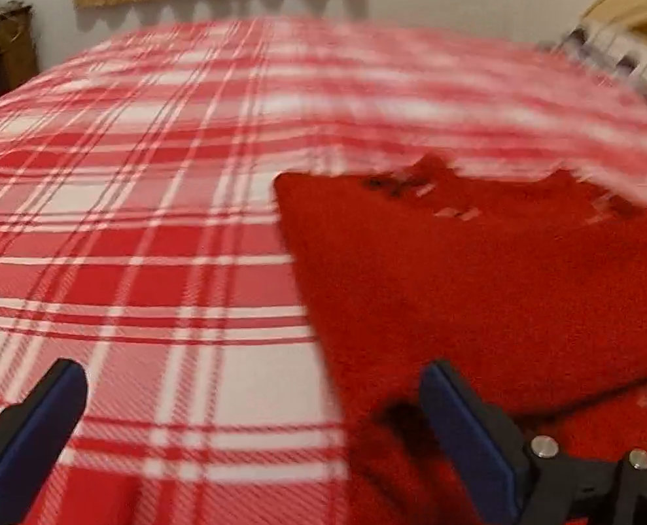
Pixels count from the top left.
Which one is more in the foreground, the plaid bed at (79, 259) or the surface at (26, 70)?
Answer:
the plaid bed at (79, 259)
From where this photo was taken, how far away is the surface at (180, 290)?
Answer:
around 8 inches
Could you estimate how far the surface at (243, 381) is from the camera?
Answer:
around 7 inches
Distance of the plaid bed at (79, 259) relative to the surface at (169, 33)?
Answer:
around 37 inches
